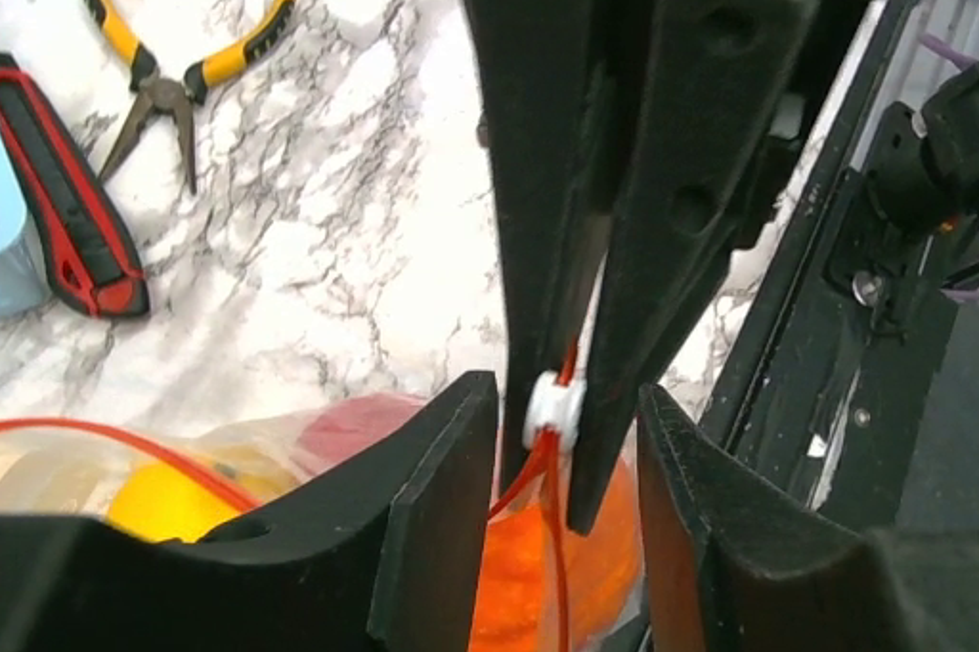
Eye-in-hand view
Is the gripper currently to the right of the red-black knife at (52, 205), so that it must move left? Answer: yes
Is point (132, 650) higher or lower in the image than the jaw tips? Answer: Point (132, 650) is lower in the image.
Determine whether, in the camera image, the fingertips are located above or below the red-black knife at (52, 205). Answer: In the camera image, the fingertips are below the red-black knife at (52, 205).
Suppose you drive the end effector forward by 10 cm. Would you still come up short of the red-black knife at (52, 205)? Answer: yes
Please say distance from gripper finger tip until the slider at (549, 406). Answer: Distance is 4 mm.
